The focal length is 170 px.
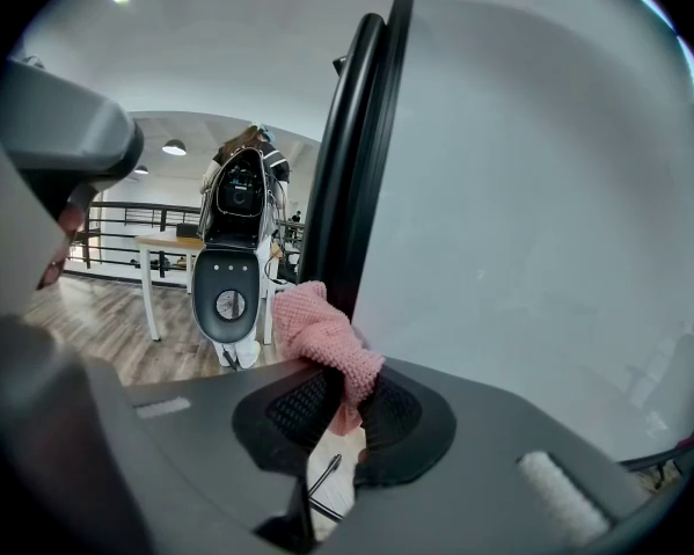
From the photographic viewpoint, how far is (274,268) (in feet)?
3.572

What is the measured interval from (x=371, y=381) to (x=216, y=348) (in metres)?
1.229

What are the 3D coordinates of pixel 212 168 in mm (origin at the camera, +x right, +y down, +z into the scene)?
(-646, -511, 629)

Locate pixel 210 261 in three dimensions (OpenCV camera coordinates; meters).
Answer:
(-0.629, -0.067, 0.689)

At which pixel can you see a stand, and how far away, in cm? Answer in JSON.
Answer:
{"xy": [232, 263], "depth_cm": 74.9}

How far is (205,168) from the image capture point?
4541 millimetres

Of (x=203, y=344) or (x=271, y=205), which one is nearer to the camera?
(x=271, y=205)

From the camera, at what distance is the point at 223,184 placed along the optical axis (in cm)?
62.4

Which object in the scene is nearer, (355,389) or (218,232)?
(355,389)

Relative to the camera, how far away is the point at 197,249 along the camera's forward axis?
878 millimetres

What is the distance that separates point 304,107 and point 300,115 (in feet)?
0.512

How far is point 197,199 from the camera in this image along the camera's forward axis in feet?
16.852

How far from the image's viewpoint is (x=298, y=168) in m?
4.878

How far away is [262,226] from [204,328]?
1.765 feet

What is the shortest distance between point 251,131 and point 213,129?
4631mm

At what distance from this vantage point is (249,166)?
0.625 meters

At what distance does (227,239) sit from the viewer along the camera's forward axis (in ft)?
2.299

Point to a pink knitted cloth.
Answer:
(324, 328)

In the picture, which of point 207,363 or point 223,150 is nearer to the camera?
point 223,150
